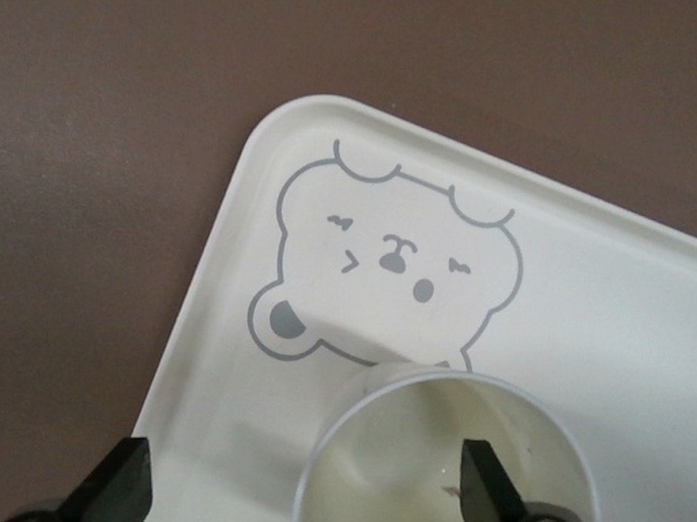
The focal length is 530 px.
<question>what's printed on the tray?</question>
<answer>A grey line drawing of an upside-down cartoon bear.</answer>
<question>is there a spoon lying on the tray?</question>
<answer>no, none in view</answer>
<question>Pixel [607, 503] — depth? Reply in plain English.</question>
<answer>Along the camera's viewing axis, pixel [607, 503] is 0.215 meters out.</answer>
<question>What's the range from the camera to pixel [154, 135]? Reply in plain English.</question>
<answer>The range from the camera to pixel [154, 135] is 0.213 meters.</answer>
<question>How far is the white cup at [444, 481] from where the picture was taken? Reply in plain English.</question>
<answer>The image puts the white cup at [444, 481] at a depth of 0.205 meters.</answer>
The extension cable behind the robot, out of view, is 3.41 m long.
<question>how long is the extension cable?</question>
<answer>The extension cable is 3.41 m long.</answer>
<question>Guess how far pixel [323, 369] is from the lens. Reply in plain English.</question>
<answer>Relative to the camera, pixel [323, 369] sits at a depth of 0.209 meters.</answer>
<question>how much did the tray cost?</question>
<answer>can't tell from the photo</answer>
